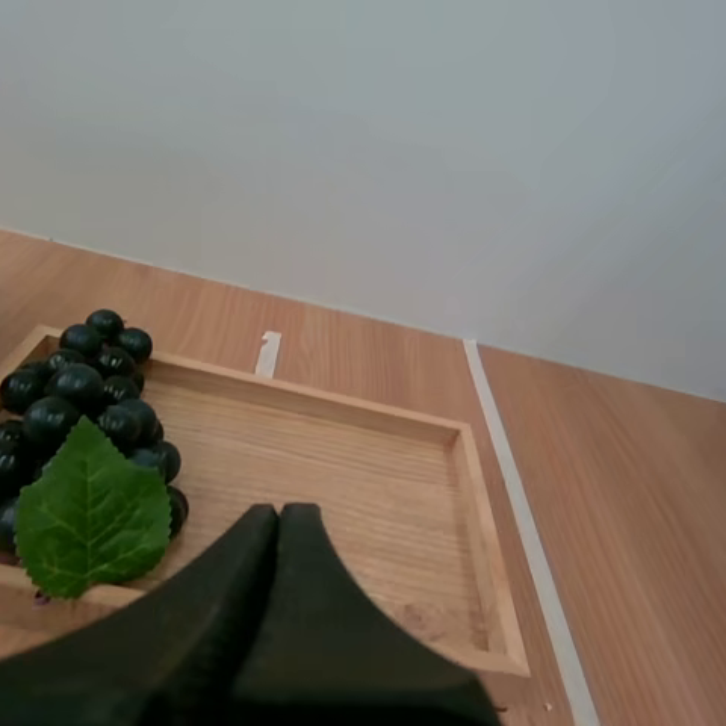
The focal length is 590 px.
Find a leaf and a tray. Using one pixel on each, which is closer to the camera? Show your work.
Leaf: pixel (91, 516), depth ≈ 20.9 cm
Tray: pixel (362, 484), depth ≈ 31.8 cm
Comparison: 20.9 < 31.8
Answer: leaf
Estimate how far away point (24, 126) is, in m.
0.42
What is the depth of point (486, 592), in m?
0.27
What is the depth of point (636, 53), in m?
0.39
